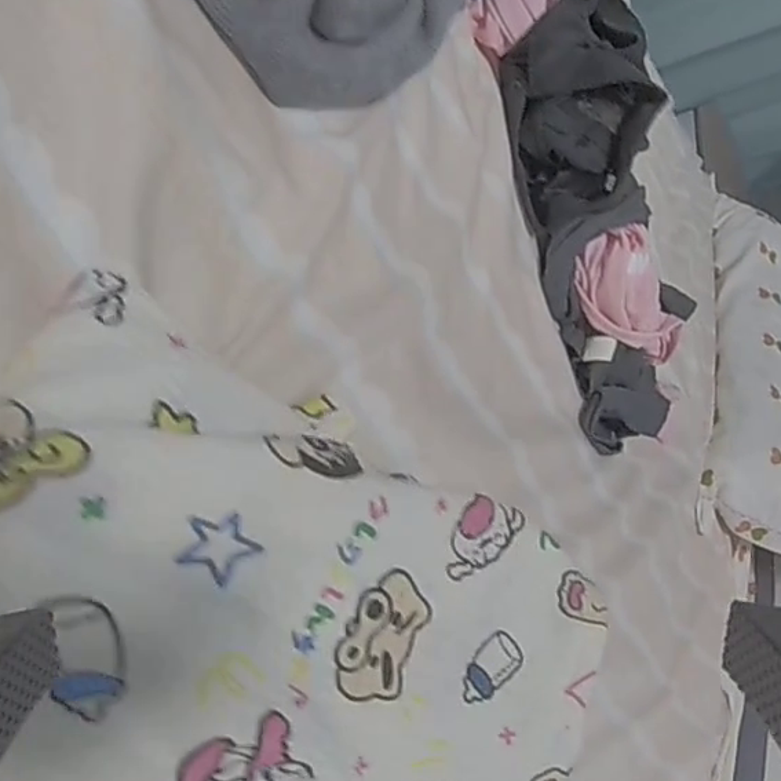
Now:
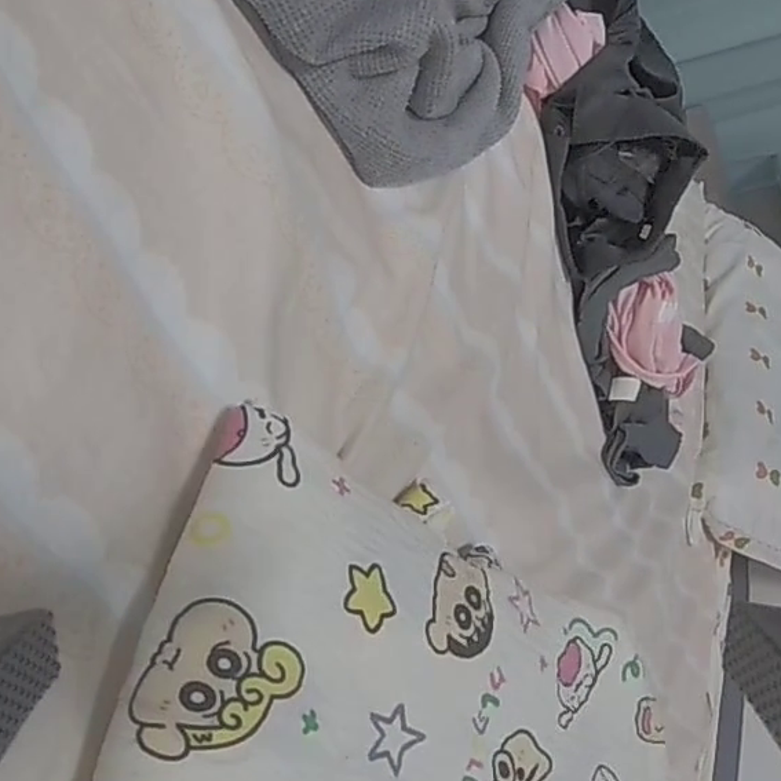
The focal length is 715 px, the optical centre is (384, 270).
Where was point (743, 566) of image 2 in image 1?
[765, 562]
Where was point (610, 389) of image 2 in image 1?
[585, 349]
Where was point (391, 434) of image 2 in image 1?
[289, 340]
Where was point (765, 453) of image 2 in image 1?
[780, 439]
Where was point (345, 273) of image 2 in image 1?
[238, 177]
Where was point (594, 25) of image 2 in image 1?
out of view
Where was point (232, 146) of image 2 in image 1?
[110, 43]
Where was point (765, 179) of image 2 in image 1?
out of view
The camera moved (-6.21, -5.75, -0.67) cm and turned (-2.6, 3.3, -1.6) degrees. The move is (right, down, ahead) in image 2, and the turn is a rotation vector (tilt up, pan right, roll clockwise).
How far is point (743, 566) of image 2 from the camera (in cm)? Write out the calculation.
Match in image 1: (765, 562)
Lens distortion: too large to triangulate
Estimated depth ≈ 103.3 cm
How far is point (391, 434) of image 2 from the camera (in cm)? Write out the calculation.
Match in image 1: (289, 340)
Lens distortion: small
Without the rotation = (289, 340) rotated by (2.6, -3.3, 1.6) degrees = (246, 305)
Disparity in x = 246 − 391 = -145 px
Pixels from centre = 246 − 384 = -138 px
Depth = (focal length × move right − pixels from centre × move ahead) ÷ disparity = (715 × (-6.21) − (-138) × (-0.67)) ÷ (-145) = (-4440.15 − 92.46) ÷ (-145) = -4532.61 ÷ (-145) = 31.3 cm
